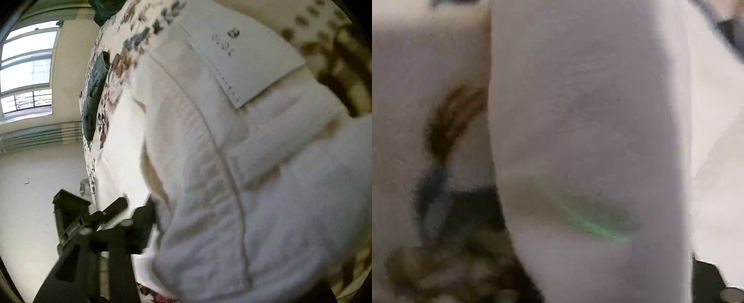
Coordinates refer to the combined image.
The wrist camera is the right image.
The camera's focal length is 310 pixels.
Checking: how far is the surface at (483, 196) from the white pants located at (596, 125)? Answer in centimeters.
5.4 centimeters
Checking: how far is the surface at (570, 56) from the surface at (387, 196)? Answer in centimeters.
8.3 centimeters
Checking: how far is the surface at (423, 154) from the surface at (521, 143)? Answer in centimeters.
3.9 centimeters
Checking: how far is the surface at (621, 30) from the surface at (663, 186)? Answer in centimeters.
5.5 centimeters
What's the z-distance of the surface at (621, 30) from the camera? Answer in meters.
The surface at (621, 30) sits about 0.100 meters away.
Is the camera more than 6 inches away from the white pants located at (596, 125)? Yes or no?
No
